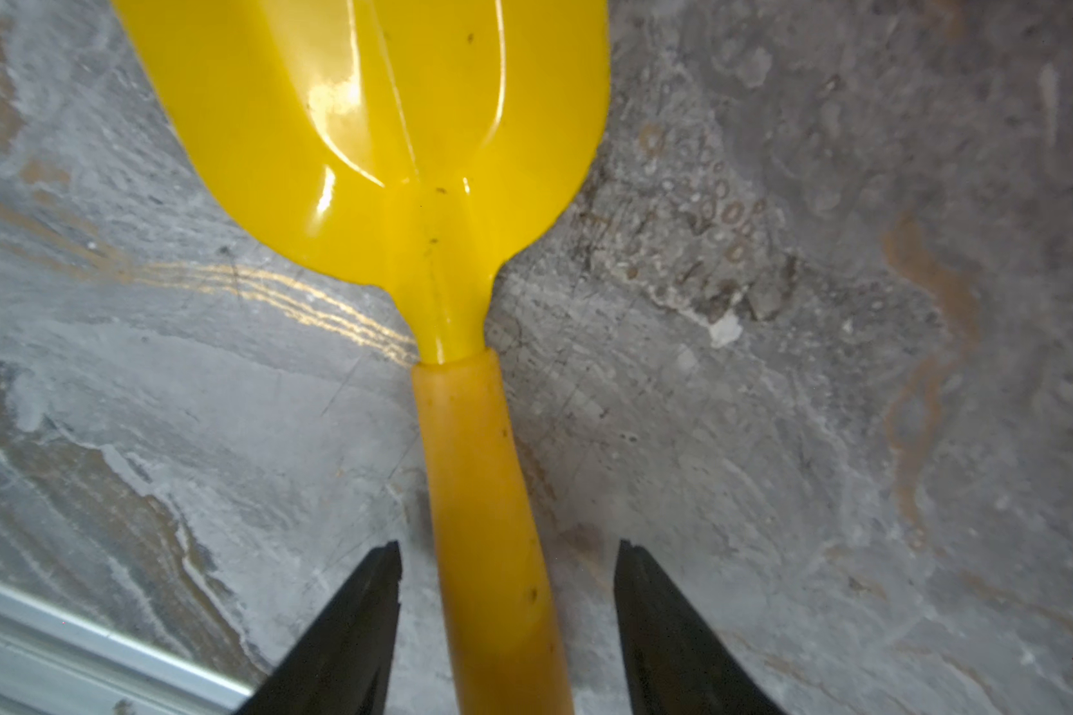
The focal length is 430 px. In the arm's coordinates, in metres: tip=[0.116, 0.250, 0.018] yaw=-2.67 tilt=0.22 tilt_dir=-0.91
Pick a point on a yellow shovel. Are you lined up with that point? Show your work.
Yellow shovel: at (387, 110)
Where the gripper would land: (514, 569)
Error right in the image ≈ -0.022 m
Error up in the image ≈ 0.086 m
Image right, in the arm's axes = (cos(yaw), sin(yaw)) = (cos(-2.67), sin(-2.67)) = (-0.891, -0.454)
Image up, in the arm's axes = (-sin(yaw), cos(yaw)) = (0.454, -0.891)
Move = error right × image right + error up × image up = -0.022 × (-0.891, -0.454) + 0.086 × (0.454, -0.891) = (0.059, -0.067) m
New position = tip + move = (0.116, 0.250) + (0.059, -0.067) = (0.175, 0.183) m
Distance to move = √(0.059² + (-0.067)²) = 0.089 m
Lined up (within 0.02 m)? 0.089 ≥ 0.02, so no
